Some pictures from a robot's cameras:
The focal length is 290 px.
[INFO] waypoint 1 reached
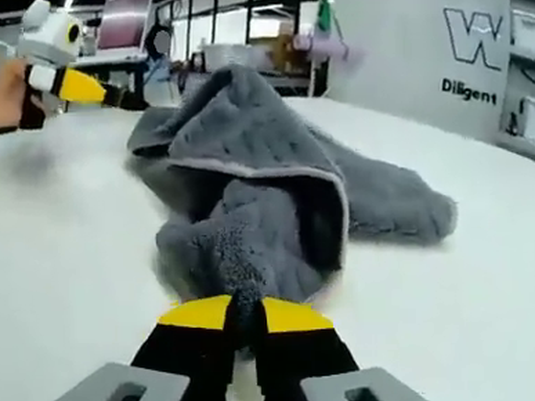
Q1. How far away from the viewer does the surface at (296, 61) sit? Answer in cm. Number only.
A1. 261.2

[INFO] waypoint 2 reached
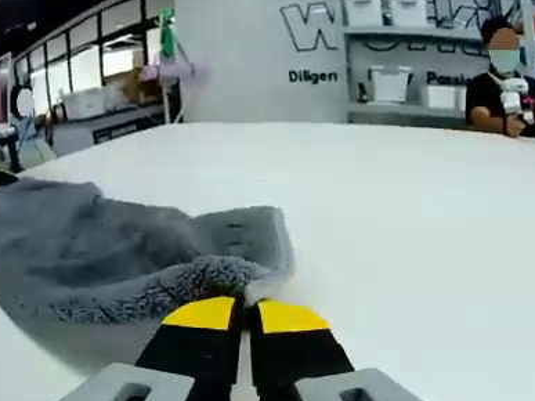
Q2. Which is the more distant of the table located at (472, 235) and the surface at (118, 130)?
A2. surface at (118, 130)

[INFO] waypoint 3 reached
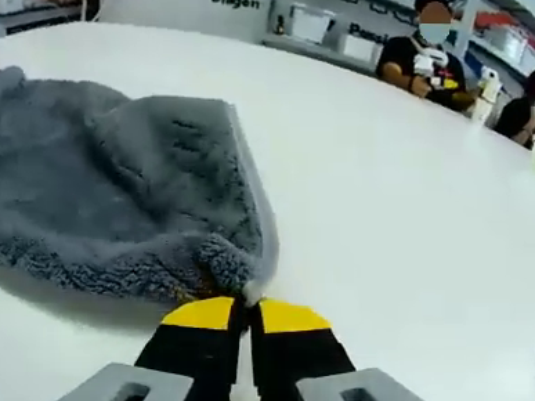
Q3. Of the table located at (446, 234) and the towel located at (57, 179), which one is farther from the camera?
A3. table

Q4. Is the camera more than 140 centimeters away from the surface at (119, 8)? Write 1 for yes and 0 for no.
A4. 1

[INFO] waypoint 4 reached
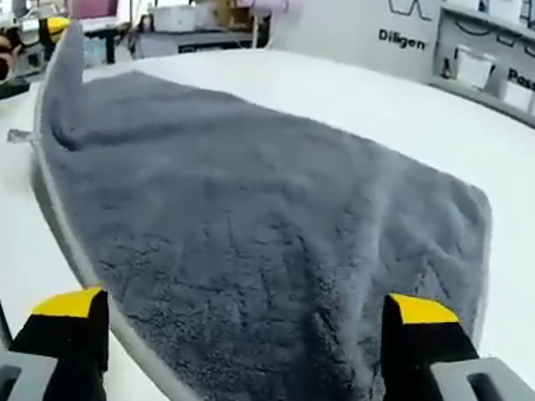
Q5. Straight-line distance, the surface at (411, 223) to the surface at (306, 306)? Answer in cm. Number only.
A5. 11.6

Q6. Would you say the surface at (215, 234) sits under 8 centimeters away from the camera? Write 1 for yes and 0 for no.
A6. 0

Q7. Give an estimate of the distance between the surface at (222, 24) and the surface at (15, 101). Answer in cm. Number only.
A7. 268.9

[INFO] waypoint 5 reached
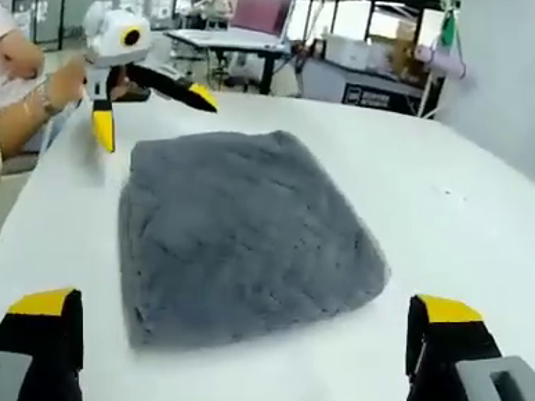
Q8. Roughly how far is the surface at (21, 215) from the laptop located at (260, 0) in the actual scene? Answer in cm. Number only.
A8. 86.7

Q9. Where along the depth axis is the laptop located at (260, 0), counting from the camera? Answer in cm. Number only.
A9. 75.1

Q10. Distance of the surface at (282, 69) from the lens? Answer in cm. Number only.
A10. 271.2

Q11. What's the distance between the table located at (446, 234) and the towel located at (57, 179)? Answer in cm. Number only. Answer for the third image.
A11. 33.6

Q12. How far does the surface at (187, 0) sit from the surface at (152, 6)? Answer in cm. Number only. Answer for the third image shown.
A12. 34.0

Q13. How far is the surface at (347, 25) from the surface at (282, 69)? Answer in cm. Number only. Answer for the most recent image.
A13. 260.0

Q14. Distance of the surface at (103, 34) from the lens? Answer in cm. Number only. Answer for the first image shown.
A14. 76.0

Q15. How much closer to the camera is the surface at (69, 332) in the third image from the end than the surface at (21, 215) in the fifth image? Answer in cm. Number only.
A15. 9.6

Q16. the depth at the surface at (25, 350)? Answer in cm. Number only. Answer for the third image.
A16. 8.6

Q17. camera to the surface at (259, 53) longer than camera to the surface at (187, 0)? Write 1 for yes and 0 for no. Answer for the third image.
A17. 0

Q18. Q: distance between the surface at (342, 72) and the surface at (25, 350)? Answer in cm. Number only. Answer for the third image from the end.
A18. 96.8

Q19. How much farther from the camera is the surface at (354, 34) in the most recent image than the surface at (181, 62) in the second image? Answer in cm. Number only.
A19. 184.8

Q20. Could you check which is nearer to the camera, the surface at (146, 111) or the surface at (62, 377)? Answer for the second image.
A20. surface at (62, 377)

